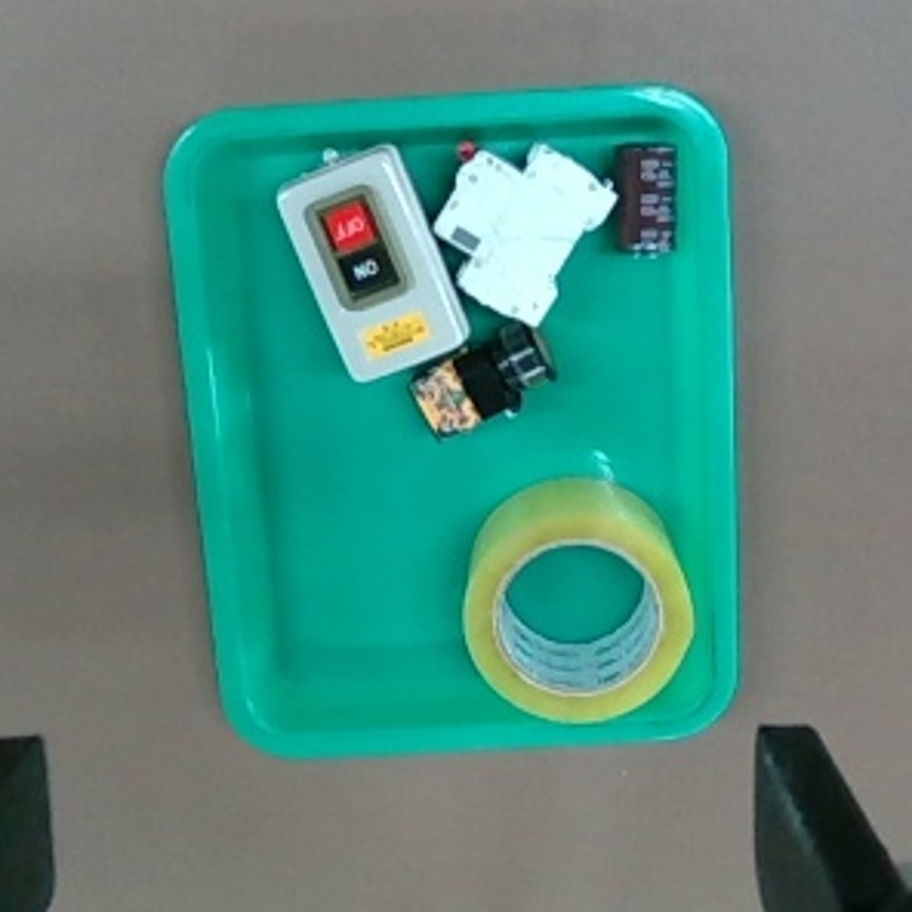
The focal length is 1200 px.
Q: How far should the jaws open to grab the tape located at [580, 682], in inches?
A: Probably around 4.3in.
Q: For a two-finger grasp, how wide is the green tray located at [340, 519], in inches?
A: 10.4in wide.
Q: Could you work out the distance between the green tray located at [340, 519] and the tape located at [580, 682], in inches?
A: 5.8in
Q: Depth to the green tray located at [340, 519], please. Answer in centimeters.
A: It's about 61.8cm away.
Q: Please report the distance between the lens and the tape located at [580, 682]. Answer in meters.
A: Approximately 0.594m.
